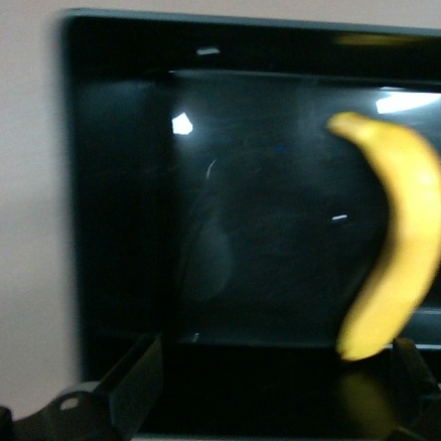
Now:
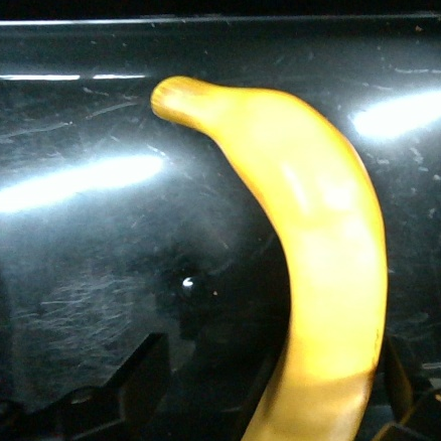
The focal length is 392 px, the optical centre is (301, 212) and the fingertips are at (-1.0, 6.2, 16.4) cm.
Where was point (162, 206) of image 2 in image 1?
[321, 174]
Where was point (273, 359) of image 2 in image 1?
[374, 256]
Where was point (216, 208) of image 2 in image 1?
[351, 177]
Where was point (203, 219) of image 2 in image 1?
[343, 182]
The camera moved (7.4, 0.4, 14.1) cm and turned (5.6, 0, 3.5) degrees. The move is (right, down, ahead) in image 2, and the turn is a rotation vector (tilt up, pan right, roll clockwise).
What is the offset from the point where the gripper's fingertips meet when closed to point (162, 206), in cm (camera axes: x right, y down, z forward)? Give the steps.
In image 1: (321, 174)
Lens distortion: small
Corrected for the turn = (321, 174) rotated by (-5.6, 0, -3.5) degrees = (320, 211)
Parallax in x = 320 - 162 = 158 px
Pixels from centre = 320 - 301 = 19 px
Depth = (focal length × move right - pixels from centre × move ahead) / parallax = (392 × 7.4 - 19 × 14.1) / 158 = (2900.8 - 267.9) / 158 = 2632.9 / 158 = 16.7 cm
Right of the camera = (x - centre x) × depth / focal length = (162 - 301) × 16.7 / 392 = -5.9 cm
Down from the camera = (y - centre y) × depth / focal length = (206 - 212) × 16.7 / 392 = -0.3 cm
Offset = (right, down, depth) - fingertips = (-5.9, -0.3, 16.7) - (-1.0, 6.2, 16.4) = (-4.9, -6.5, 0.3) cm
Would closing now pinch that exact spot? no
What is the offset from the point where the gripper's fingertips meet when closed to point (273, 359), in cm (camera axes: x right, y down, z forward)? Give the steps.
In image 1: (374, 256)
Lens distortion: small
Corrected for the turn = (374, 256) rotated by (-5.6, 0, -3.5) degrees = (379, 291)
Parallax in x = 379 - 273 = 106 px
Pixels from centre = 379 - 301 = 78 px
Depth = (focal length × move right - pixels from centre × move ahead) / parallax = (392 × 7.4 - 78 × 14.1) / 106 = (2900.8 - 1099.8) / 106 = 1801 / 106 = 17.0 cm
Right of the camera = (x - centre x) × depth / focal length = (273 - 301) × 17.0 / 392 = -1.2 cm
Down from the camera = (y - centre y) × depth / focal length = (359 - 212) × 17.0 / 392 = 6.4 cm
Offset = (right, down, depth) - fingertips = (-1.2, 6.4, 17.0) - (-1.0, 6.2, 16.4) = (-0.2, 0.2, 0.6) cm
Would closing now pinch that exact spot? maybe
